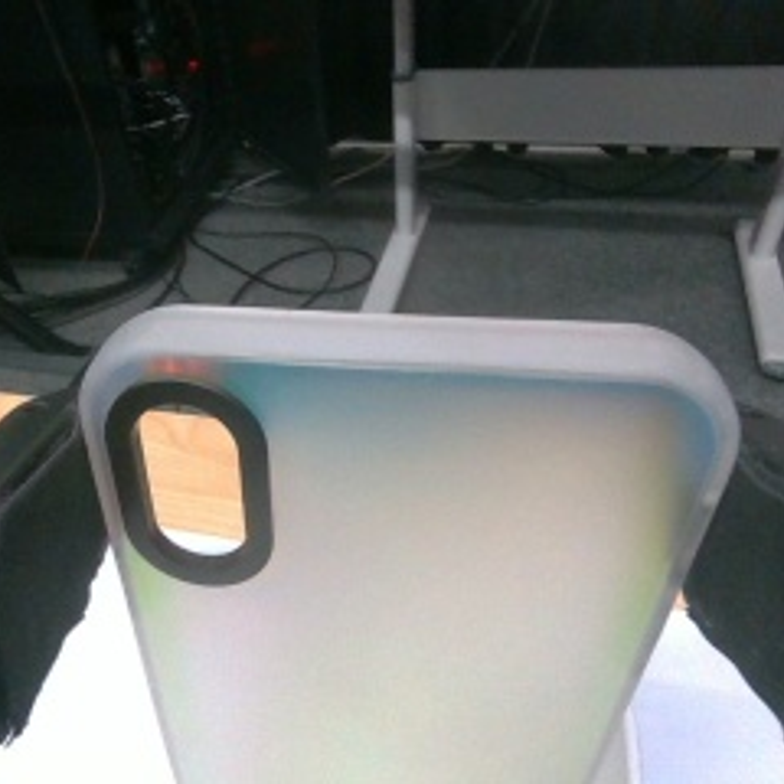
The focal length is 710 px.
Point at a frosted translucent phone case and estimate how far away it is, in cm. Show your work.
Location: (416, 556)
Edges: (112, 545), (697, 545)
Apparent size = 697 - 112 = 585 px
Real size ~ 6.5 cm
Depth = focal length * real size / apparent size = 710 * 6.5 / 585 = 7.9 cm
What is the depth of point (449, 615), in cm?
8.4
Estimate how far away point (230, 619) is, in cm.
8.7
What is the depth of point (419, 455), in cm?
7.3
